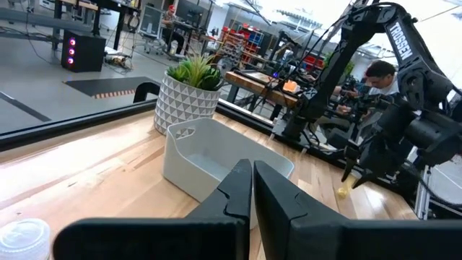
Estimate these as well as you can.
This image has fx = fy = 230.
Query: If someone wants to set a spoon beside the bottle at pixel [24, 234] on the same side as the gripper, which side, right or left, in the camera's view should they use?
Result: right
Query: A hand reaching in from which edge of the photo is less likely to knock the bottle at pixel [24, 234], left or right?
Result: right
